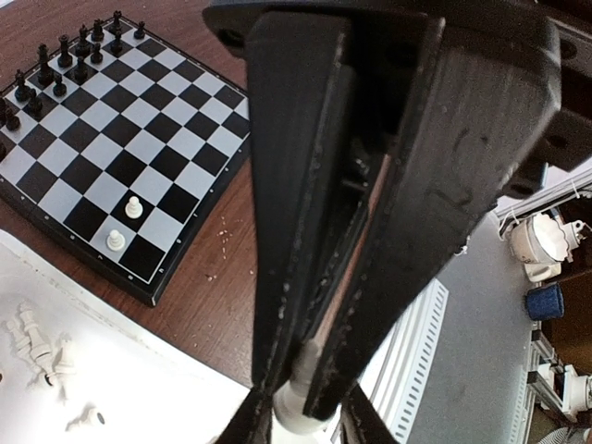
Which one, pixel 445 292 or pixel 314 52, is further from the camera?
pixel 445 292

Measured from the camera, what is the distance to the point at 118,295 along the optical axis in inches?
9.26

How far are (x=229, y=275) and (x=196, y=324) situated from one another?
59 mm

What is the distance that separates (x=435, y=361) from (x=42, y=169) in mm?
527

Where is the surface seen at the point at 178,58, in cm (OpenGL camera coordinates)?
(-16.0, 21.9, -33.3)

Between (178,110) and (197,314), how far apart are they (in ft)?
0.72

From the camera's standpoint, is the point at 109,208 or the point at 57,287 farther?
the point at 109,208

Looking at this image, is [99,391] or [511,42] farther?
[99,391]

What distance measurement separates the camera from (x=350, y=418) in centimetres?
7.2

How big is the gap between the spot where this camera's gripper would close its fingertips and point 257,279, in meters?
0.06

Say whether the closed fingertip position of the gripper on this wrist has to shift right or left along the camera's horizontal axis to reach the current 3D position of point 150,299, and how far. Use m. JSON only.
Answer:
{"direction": "left", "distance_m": 0.131}

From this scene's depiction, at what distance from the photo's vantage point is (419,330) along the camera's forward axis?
1.310 feet

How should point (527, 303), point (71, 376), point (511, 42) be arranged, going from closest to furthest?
point (511, 42) → point (71, 376) → point (527, 303)

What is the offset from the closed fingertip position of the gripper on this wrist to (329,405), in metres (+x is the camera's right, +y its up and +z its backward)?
(0.004, 0.016, 0.034)

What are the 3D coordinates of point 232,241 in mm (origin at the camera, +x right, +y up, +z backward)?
(-73, -11, -310)

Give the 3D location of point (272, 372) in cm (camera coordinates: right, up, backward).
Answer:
(-0.7, -3.1, -6.4)

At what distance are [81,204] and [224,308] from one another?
164 millimetres

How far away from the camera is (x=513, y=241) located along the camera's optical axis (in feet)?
2.10

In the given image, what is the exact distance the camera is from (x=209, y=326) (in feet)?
0.88

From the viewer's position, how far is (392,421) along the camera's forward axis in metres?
0.33

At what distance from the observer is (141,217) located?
0.25m

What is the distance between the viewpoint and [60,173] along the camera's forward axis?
22.2 cm

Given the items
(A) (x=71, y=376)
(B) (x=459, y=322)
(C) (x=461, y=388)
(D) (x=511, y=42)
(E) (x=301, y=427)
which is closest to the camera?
(D) (x=511, y=42)

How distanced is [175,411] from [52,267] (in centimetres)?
15.6

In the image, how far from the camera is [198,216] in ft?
0.93

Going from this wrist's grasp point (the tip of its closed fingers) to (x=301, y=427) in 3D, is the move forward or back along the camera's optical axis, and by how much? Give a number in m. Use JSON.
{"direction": "back", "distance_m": 0.023}

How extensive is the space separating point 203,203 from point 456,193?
0.28 m
